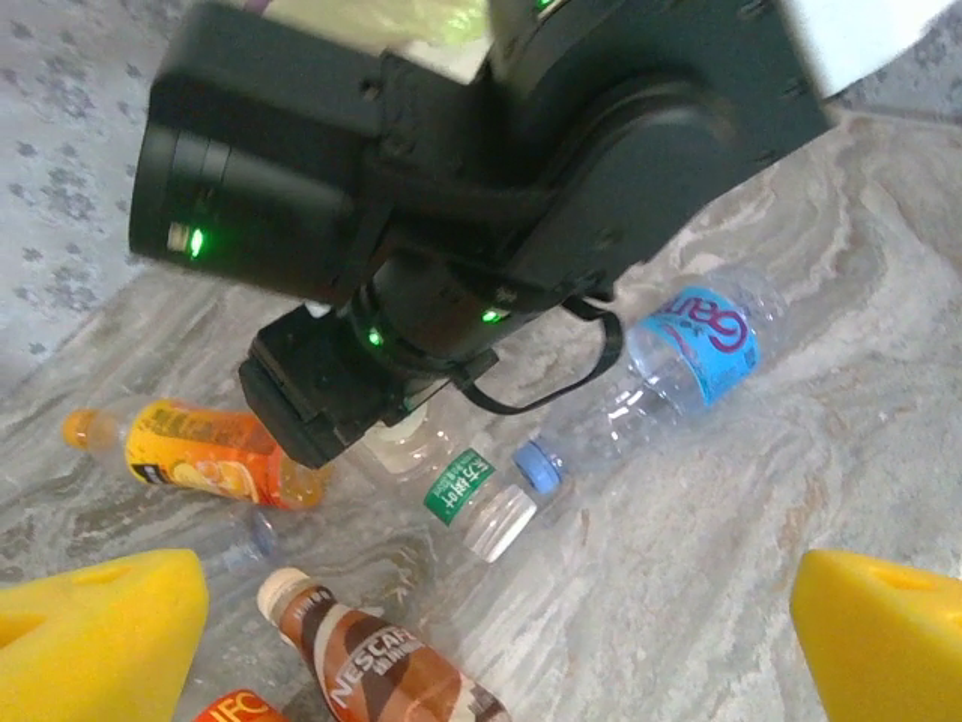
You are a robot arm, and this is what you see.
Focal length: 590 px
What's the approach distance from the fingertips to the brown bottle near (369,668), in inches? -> 5.0
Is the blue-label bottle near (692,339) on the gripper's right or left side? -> right
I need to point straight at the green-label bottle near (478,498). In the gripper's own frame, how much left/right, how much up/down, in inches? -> left by 0.3; down by 4.6
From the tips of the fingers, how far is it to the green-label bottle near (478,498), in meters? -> 0.206
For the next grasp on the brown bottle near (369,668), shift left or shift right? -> left
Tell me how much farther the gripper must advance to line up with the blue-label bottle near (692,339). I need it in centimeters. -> 25.7
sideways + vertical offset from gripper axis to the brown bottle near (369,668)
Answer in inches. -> left by 2.4; down by 7.5
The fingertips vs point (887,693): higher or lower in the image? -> higher
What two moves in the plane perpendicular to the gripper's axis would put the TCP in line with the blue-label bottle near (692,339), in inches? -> right by 4.6; down by 2.7
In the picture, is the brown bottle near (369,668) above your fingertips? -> no
